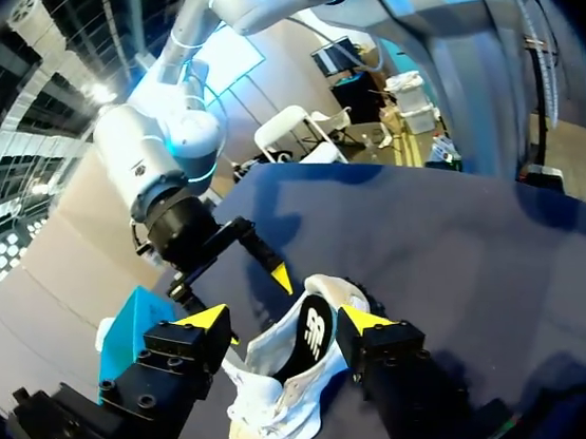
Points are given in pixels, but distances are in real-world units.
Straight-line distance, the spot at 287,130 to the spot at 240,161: 29.6 in.
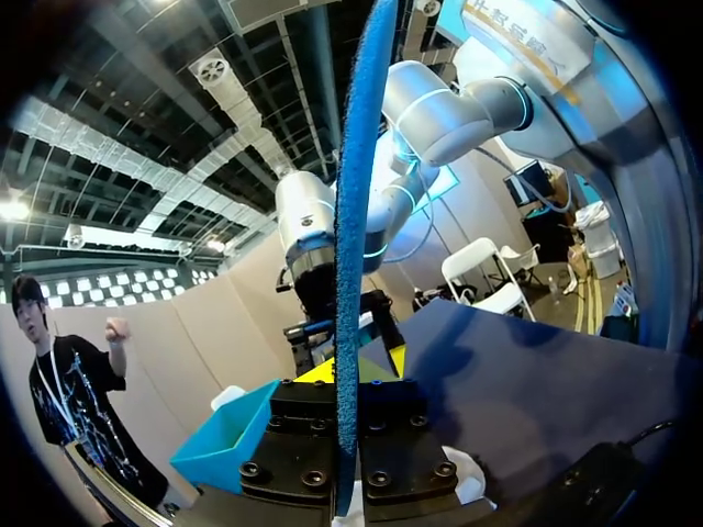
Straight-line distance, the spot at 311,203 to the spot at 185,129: 198.4 in.
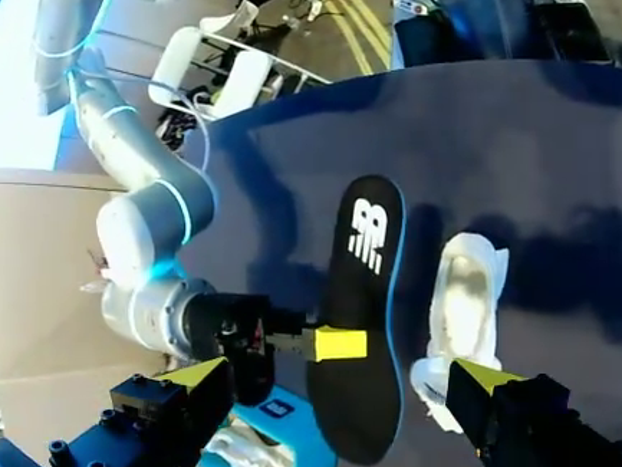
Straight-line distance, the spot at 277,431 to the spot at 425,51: 46.3 in.
